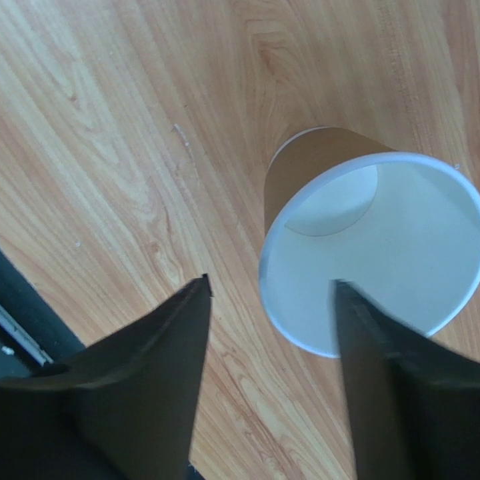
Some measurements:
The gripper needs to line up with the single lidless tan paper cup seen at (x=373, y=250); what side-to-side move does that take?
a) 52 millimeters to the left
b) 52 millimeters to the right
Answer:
b)
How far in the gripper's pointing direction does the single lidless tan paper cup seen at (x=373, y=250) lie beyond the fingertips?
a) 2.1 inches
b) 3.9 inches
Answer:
a)
